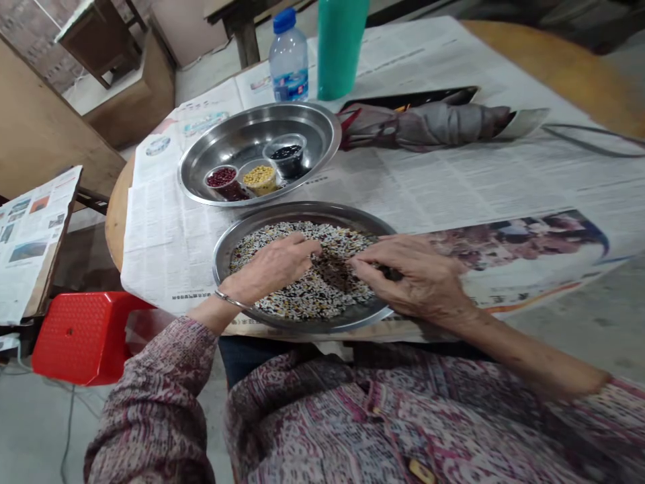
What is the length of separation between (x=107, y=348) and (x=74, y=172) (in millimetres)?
1008

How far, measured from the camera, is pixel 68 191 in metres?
0.552

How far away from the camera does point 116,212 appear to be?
1.394ft

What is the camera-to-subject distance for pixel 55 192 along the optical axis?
56.2 centimetres

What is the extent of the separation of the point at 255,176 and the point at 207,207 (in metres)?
0.125

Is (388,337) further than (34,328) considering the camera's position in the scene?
No

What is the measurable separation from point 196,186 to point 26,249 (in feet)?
2.972

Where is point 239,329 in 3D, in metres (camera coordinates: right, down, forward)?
(-0.109, 0.181, 0.324)

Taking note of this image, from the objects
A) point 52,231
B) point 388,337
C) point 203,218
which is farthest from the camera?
point 52,231

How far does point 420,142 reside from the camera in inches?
17.35

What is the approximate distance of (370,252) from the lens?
320 mm

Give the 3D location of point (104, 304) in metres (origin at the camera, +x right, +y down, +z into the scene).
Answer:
(-0.525, 0.230, 0.389)

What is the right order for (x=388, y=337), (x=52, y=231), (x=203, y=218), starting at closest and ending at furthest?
(x=388, y=337) → (x=203, y=218) → (x=52, y=231)

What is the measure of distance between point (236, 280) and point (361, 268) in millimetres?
142

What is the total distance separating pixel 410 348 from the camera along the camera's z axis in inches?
15.78

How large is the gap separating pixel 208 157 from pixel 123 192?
30.6cm

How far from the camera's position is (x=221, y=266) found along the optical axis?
0.338 m

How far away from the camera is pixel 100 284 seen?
818 millimetres

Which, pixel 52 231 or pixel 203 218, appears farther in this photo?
pixel 52 231

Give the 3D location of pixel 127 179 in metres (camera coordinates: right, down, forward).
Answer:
(-0.514, -0.260, 0.473)

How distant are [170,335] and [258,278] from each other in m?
0.141

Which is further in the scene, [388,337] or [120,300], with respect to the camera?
[120,300]

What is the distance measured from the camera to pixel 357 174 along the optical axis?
442 millimetres
